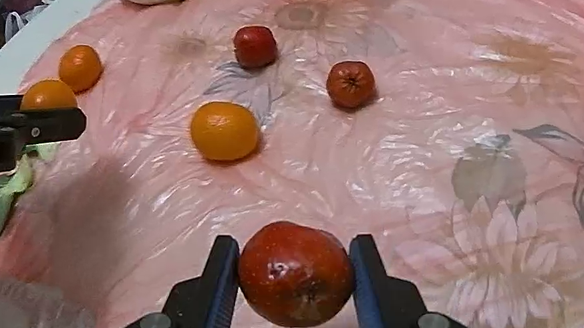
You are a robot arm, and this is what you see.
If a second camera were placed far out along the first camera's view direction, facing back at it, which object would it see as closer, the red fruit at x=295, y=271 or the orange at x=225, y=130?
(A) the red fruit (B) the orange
B
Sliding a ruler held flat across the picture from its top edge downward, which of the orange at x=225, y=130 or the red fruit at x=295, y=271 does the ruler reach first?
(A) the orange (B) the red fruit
A
